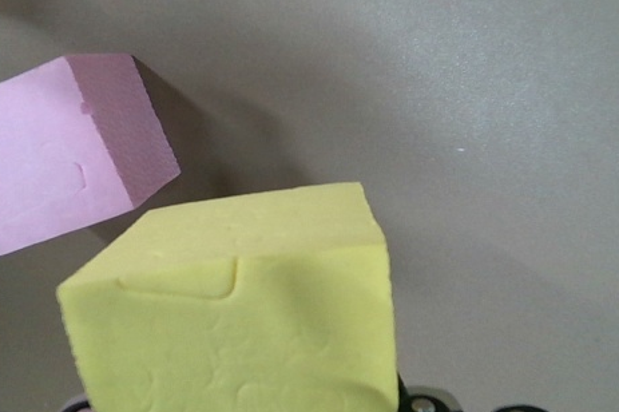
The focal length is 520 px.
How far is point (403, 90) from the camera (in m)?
0.225
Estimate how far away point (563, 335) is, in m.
0.243
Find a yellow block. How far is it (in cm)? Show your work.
Location: (230, 324)
Opposite edges: (76, 361), (393, 328)
Size in pixels = √((393 - 76)² + (361 - 328)²) = 319 px
Real size ≈ 6.3 cm
Depth = focal length × real size / size in pixels = 520 × 6.3 / 319 = 10.3 cm
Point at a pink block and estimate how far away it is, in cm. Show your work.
Location: (58, 149)
Opposite edges: (21, 75), (82, 227)
Size in pixels = √((82 - 21)² + (227 - 75)²) = 164 px
Real size ≈ 5.8 cm
Depth = focal length × real size / size in pixels = 520 × 5.8 / 164 = 18.4 cm
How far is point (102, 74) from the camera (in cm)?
19.9
